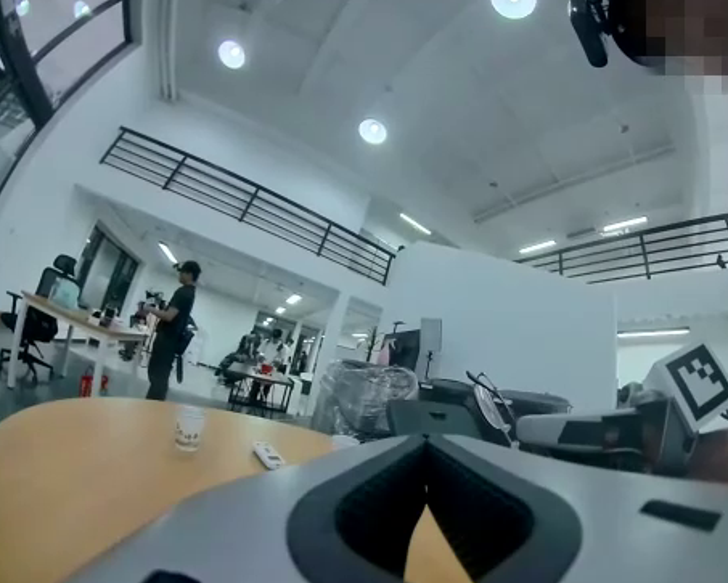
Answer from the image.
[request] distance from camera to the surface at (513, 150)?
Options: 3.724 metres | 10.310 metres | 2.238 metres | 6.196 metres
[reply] 3.724 metres
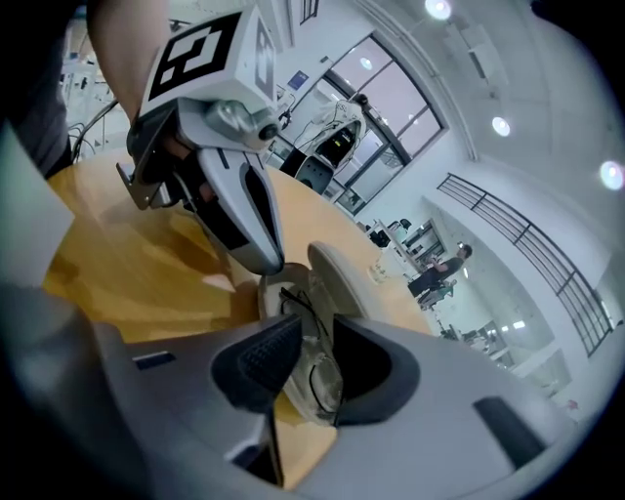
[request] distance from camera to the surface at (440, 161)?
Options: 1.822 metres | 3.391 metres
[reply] 3.391 metres
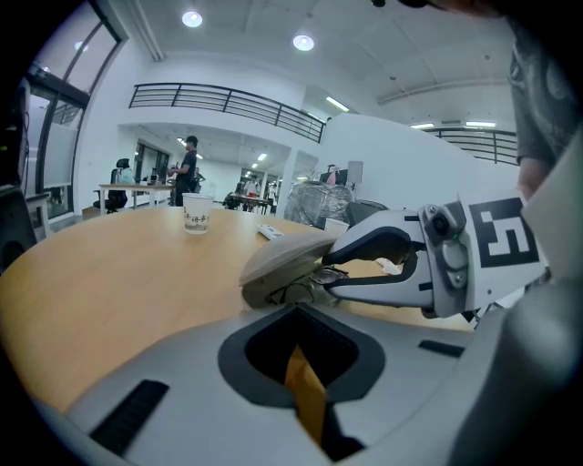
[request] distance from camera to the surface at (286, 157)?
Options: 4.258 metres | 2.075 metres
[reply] 4.258 metres
